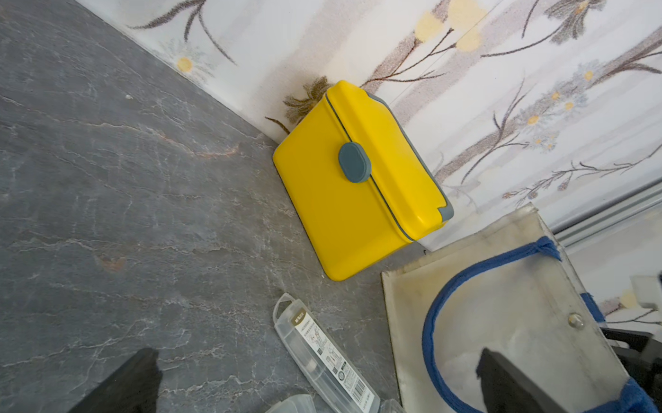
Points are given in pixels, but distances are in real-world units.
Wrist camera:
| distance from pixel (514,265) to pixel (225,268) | 31 cm. |
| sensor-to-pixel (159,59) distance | 39 cm. |
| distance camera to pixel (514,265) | 37 cm. |
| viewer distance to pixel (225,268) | 31 cm. |
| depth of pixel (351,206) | 39 cm. |
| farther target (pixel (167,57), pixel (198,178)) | Pixel (167,57). |
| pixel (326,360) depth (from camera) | 32 cm. |
